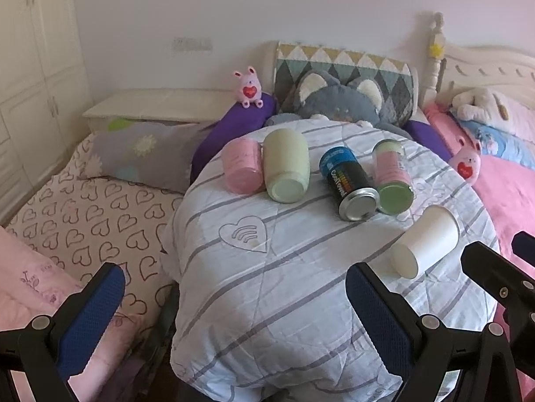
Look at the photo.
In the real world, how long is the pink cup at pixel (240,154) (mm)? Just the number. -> 91
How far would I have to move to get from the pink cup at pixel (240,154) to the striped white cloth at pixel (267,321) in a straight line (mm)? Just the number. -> 247
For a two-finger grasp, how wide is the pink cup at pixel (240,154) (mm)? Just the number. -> 58
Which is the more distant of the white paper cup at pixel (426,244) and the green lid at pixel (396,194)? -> green lid
